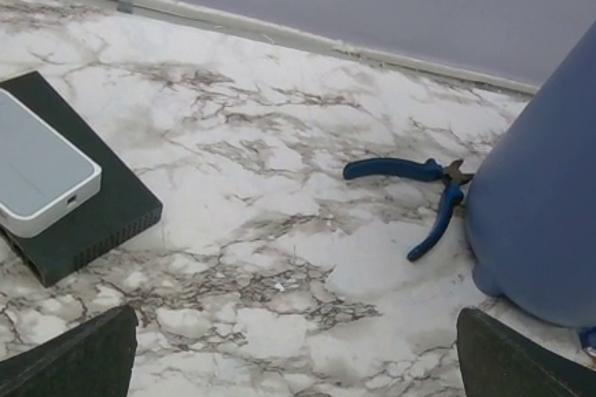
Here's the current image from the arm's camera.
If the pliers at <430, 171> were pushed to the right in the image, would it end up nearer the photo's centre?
no
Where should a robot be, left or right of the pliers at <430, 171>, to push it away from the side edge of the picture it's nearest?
right
